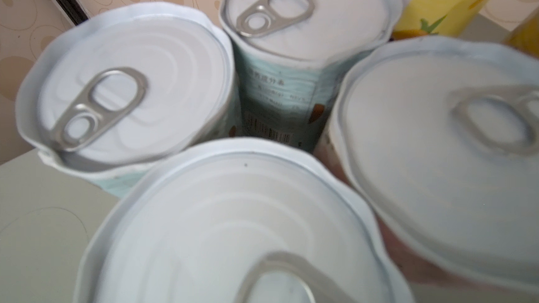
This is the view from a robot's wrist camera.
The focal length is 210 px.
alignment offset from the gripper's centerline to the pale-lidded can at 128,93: 4.0 centimetres to the left and 7.5 centimetres up.
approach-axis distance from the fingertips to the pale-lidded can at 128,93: 1.3 centimetres.
